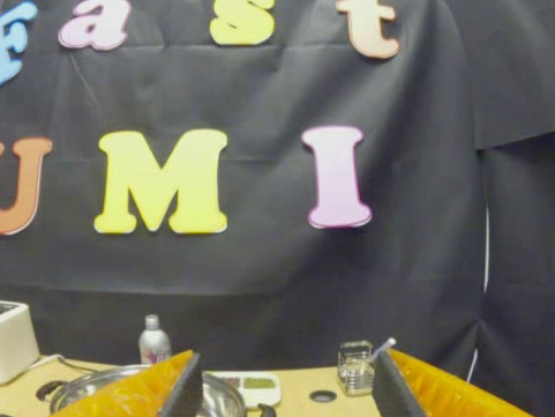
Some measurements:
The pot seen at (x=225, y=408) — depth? 467 millimeters
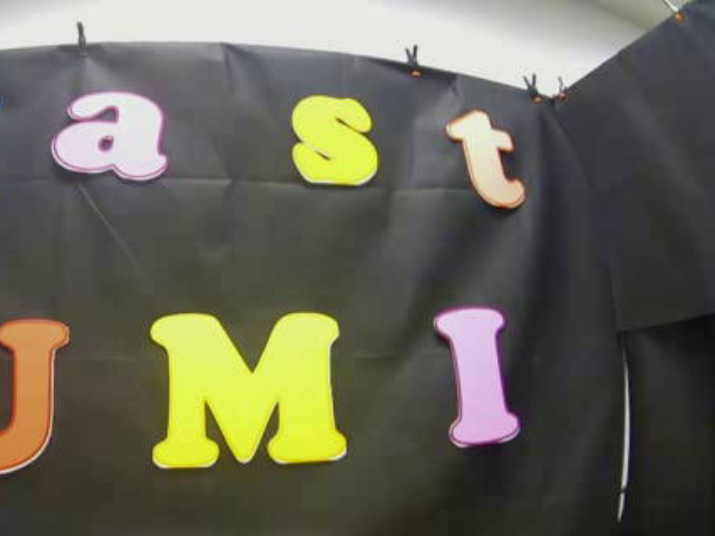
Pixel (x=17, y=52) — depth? 1017 millimeters
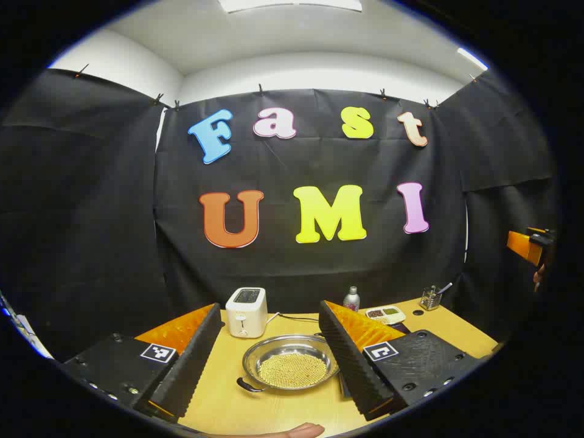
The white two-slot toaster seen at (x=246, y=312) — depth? 546 millimeters
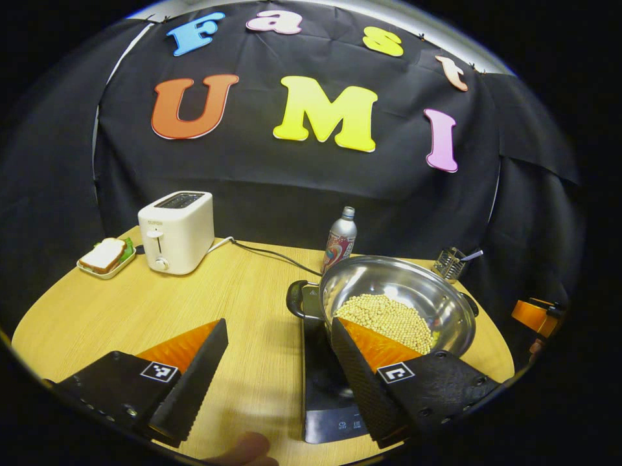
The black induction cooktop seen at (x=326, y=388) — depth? 184 millimeters
